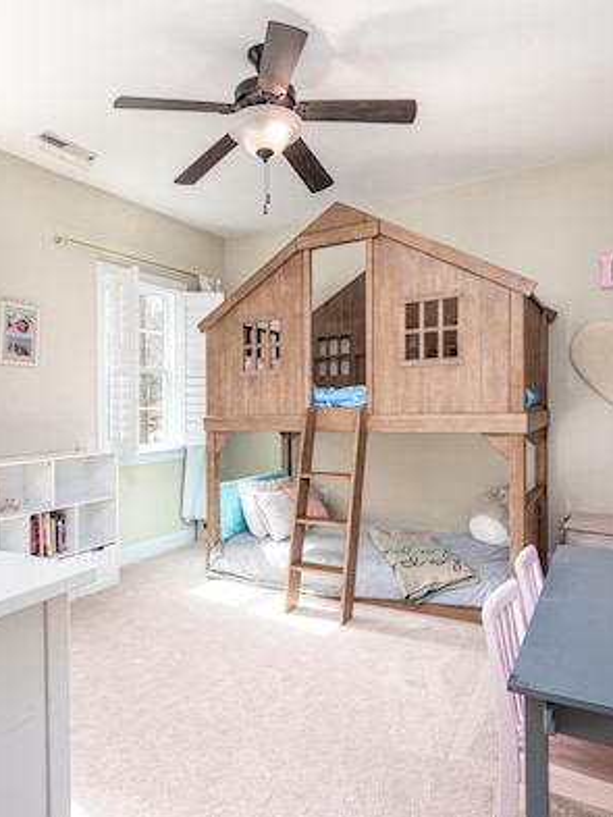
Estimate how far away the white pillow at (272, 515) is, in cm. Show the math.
Edge pixels: (269, 490), (287, 539)
Physical size ≈ 35.8 cm
Size in the image = √((287 - 269)² + (539 - 490)²) = 52 px
Focal length ≈ 580 px
Depth = focal length × physical size / size in the image = 580 × 35.8 / 52 = 399.3 cm
